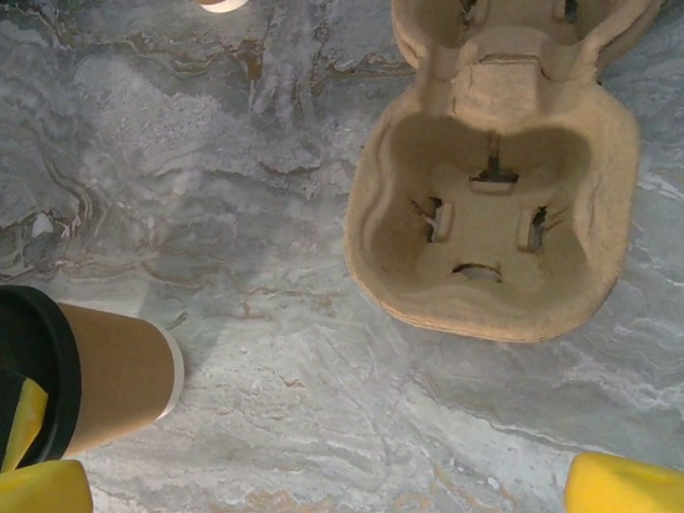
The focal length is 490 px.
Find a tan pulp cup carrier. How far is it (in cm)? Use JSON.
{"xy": [491, 197], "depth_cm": 22.7}
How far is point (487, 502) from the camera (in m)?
0.229
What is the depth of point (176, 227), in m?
0.316
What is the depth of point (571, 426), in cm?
21.9
